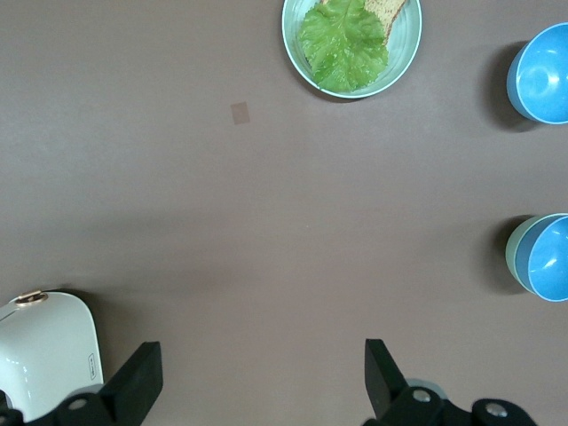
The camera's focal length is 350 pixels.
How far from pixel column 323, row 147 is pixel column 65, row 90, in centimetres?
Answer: They're about 38.5 centimetres apart.
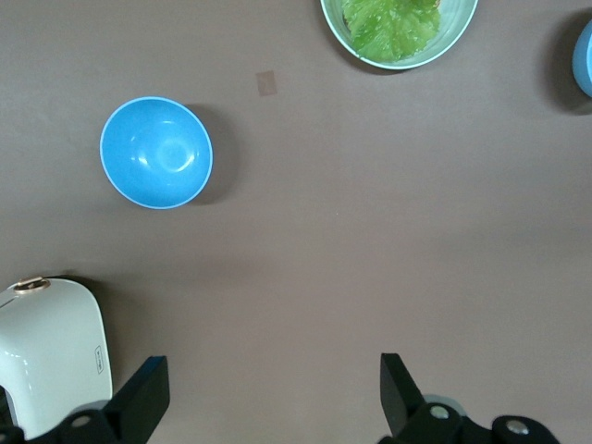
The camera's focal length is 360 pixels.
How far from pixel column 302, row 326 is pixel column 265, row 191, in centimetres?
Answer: They're about 21.5 centimetres apart.
